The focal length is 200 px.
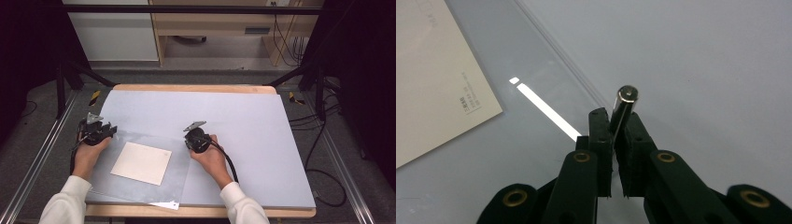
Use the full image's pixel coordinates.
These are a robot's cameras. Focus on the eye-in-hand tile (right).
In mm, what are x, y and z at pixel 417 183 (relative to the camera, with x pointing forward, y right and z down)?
(108, -95, 39)

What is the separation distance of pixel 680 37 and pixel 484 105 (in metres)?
0.148

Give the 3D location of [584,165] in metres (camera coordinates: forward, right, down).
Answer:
(0.067, -0.003, 0.018)

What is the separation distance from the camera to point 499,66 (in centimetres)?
14.1

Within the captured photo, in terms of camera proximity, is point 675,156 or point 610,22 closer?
point 675,156

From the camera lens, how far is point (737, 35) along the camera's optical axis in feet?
0.517

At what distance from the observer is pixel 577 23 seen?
0.159 metres

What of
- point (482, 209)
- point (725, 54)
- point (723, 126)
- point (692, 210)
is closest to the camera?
point (692, 210)

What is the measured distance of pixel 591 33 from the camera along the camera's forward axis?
155 millimetres

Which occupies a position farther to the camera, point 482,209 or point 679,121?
point 679,121

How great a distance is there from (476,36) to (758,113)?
8.04 inches

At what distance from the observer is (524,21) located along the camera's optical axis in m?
0.159

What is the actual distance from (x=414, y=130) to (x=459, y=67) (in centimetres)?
4.8

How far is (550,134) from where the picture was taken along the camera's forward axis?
0.398ft

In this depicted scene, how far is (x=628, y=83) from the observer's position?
0.137 meters

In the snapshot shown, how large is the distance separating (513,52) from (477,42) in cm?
2.9

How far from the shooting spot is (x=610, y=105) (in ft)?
0.427
